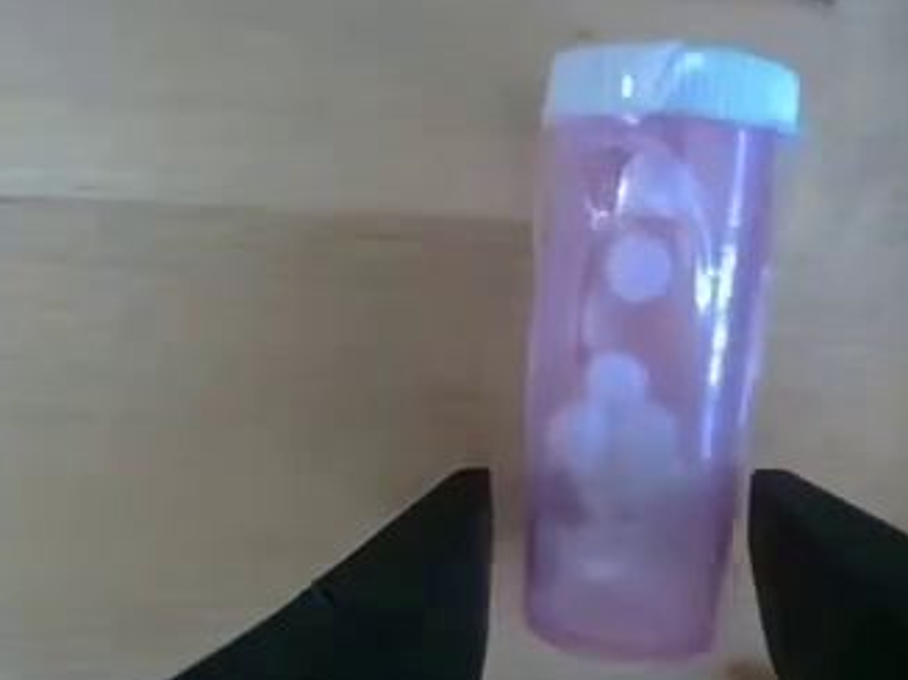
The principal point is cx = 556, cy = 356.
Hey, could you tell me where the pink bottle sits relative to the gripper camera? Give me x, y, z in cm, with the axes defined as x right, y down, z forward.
(1.1, -2.3, 8.8)

